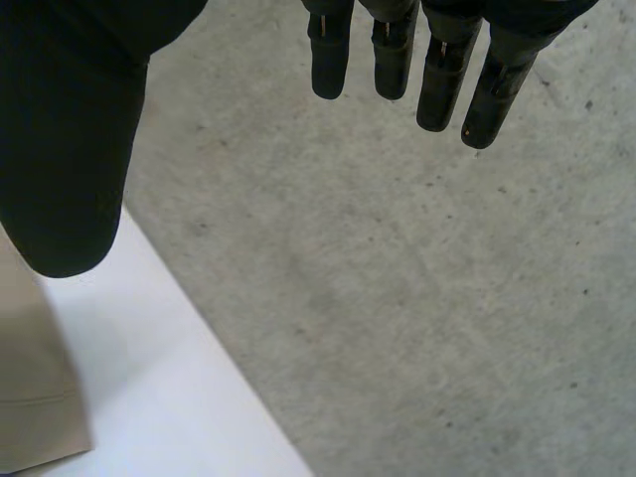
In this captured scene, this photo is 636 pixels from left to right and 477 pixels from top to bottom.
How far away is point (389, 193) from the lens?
529 mm

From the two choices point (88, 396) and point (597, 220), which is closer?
point (88, 396)

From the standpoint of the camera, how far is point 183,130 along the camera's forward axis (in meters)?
0.54

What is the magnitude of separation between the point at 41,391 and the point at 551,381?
0.60 metres

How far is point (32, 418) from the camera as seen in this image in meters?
0.28

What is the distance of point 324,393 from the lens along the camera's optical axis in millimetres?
563

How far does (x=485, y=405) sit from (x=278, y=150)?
1.508 feet

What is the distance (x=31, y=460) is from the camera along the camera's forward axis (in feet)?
0.86

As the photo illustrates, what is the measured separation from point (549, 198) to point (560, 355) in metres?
0.22

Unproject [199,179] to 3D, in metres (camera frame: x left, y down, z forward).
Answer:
(0.160, -0.078, 0.544)

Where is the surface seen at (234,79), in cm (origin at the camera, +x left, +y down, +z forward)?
(10.9, -21.0, 52.7)

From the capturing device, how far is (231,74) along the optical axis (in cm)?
52.7

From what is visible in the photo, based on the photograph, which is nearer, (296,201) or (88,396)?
(88,396)

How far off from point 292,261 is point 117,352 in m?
0.24

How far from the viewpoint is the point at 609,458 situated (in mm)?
544

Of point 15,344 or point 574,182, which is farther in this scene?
point 574,182

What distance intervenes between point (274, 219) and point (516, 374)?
0.40 meters

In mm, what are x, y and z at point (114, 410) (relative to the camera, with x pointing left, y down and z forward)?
(171, 150, 332)

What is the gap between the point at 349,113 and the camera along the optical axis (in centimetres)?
52.2

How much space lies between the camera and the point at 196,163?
542mm

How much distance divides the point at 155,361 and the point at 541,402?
1.686ft
